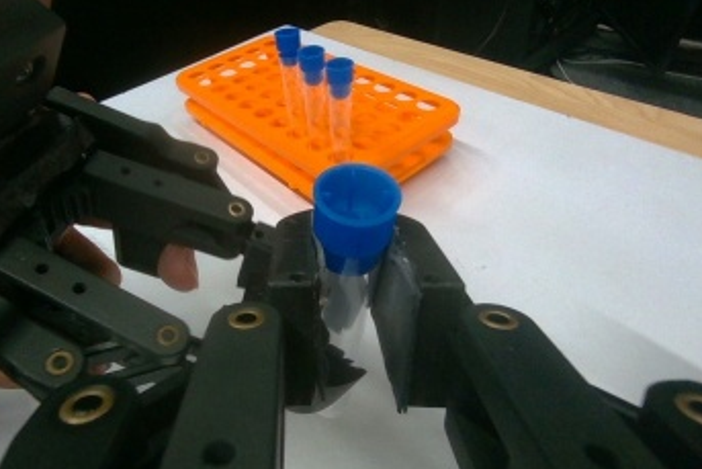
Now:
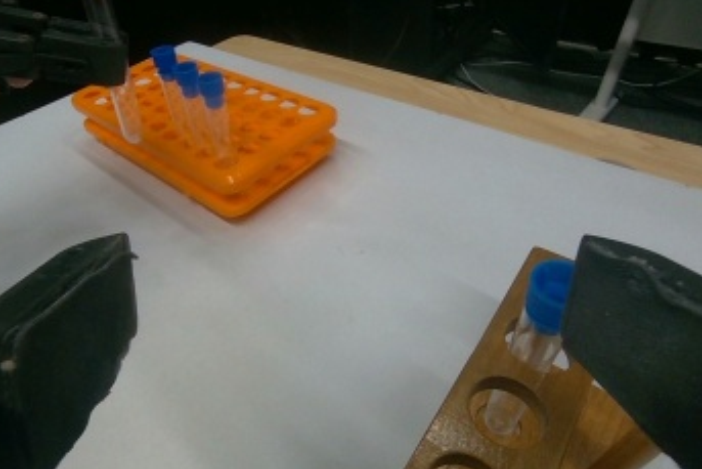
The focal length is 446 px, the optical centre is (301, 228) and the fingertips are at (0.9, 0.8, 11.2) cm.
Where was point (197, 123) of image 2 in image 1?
[315, 113]
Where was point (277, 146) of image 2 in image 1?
[394, 142]
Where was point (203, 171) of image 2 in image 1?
[312, 163]
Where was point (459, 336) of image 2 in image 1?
[614, 382]
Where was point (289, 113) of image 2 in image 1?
[406, 107]
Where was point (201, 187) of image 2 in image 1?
[308, 180]
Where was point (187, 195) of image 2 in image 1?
[291, 187]
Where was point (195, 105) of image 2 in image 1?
[317, 93]
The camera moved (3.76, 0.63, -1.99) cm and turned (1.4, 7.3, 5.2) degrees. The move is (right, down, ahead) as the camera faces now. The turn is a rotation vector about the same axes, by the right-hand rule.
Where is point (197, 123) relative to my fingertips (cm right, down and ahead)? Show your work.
Same point in image 1: (315, 113)
Lens distortion: small
Corrected for the turn = (315, 113) rotated by (-1.4, -7.3, -5.2) degrees = (248, 126)
Shift in x = 248 - 197 = 51 px
Pixels from centre = 248 - 301 = -53 px
Depth = (focal length * move right - pixels from centre * move ahead) / shift = (446 * 3.76 - (-53) * (-1.99)) / 51 = (1676.96 - 105.47) / 51 = 1571.49 / 51 = 30.8 cm
Right of the camera = (x - centre x) * depth / focal length = (197 - 301) * 30.8 / 446 = -7.2 cm
Down from the camera = (y - centre y) * depth / focal length = (123 - 228) * 30.8 / 446 = -7.3 cm
Offset = (right, down, depth) - fingertips = (-7.2, -7.3, 30.8) - (0.9, 0.8, 11.2) = (-8.1, -8.1, 19.6) cm
If I closed now, would that point be between the fingertips? no
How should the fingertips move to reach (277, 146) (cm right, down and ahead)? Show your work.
Same point in image 1: (394, 142)
Lens distortion: small
Corrected for the turn = (394, 142) rotated by (-1.4, -7.3, -5.2) degrees = (328, 149)
Shift in x = 328 - 277 = 51 px
Pixels from centre = 328 - 301 = 27 px
Depth = (focal length * move right - pixels from centre * move ahead) / shift = (446 * 3.76 - 27 * (-1.99)) / 51 = (1676.96 - (-53.73)) / 51 = 1730.69 / 51 = 33.9 cm
Right of the camera = (x - centre x) * depth / focal length = (277 - 301) * 33.9 / 446 = -1.8 cm
Down from the camera = (y - centre y) * depth / focal length = (146 - 228) * 33.9 / 446 = -6.2 cm
Offset = (right, down, depth) - fingertips = (-1.8, -6.2, 33.9) - (0.9, 0.8, 11.2) = (-2.7, -7.0, 22.7) cm
If I closed now, would that point be between the fingertips? no
